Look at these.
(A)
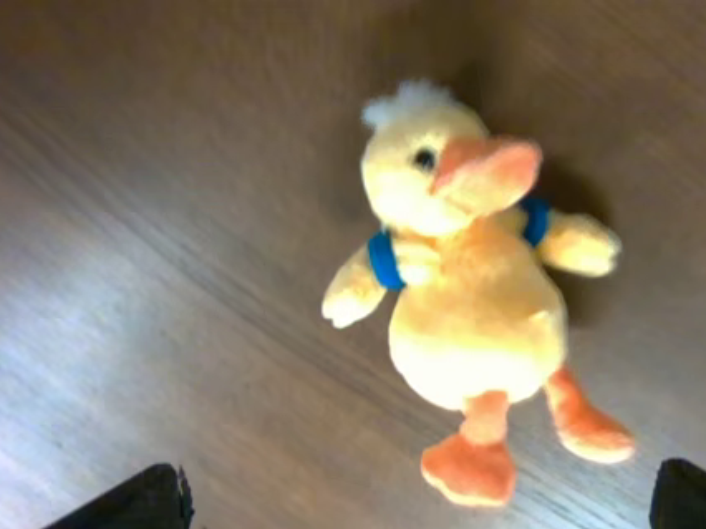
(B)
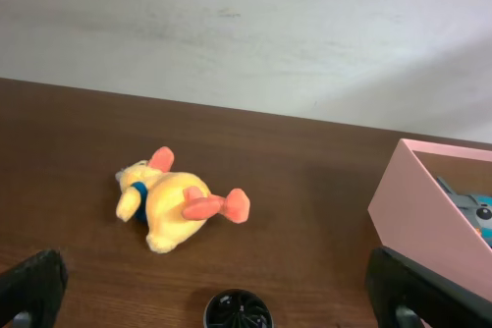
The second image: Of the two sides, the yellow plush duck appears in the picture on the left.
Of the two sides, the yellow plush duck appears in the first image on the right.
